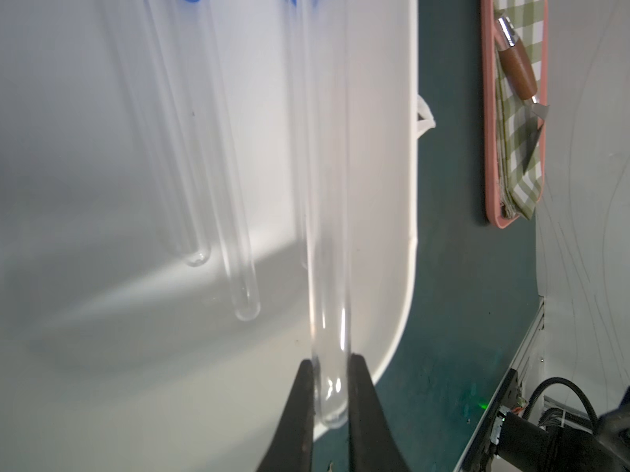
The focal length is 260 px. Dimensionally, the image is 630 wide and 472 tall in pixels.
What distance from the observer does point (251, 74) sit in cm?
13.5

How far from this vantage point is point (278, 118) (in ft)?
0.483

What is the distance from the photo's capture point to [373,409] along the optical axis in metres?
0.071

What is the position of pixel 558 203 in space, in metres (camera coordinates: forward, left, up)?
(0.486, -0.471, 0.059)

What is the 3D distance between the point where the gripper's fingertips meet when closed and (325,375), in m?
0.002

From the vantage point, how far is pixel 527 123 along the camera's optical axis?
36.3 centimetres

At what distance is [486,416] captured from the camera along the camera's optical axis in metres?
0.402

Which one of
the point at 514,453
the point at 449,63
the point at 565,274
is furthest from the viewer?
the point at 565,274

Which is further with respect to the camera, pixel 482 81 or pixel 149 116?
pixel 482 81

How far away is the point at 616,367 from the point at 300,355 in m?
0.748

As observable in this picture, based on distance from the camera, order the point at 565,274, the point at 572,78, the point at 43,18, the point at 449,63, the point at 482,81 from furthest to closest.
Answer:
the point at 565,274
the point at 572,78
the point at 482,81
the point at 449,63
the point at 43,18

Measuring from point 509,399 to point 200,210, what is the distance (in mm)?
564

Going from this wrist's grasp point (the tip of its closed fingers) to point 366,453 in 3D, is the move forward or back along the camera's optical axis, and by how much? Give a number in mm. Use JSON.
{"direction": "back", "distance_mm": 37}

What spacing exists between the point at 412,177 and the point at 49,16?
0.481 ft

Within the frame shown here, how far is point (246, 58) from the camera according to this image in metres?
0.133

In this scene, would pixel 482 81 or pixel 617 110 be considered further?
pixel 617 110

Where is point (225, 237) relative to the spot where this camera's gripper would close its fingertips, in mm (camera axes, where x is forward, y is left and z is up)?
(42, 51, 47)

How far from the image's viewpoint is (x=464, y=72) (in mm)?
270

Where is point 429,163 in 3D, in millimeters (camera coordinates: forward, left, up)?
(245, -109, 66)

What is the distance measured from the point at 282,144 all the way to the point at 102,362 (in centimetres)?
12.3

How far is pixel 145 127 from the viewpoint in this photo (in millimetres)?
113

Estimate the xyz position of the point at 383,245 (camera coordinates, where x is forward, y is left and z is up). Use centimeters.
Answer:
(13.7, -3.6, -0.4)

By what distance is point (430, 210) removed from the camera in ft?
0.838

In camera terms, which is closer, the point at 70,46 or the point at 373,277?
the point at 70,46

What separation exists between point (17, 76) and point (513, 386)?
640 mm

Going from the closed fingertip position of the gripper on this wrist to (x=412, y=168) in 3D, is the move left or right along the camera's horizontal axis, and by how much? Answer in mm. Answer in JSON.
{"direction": "right", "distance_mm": 41}
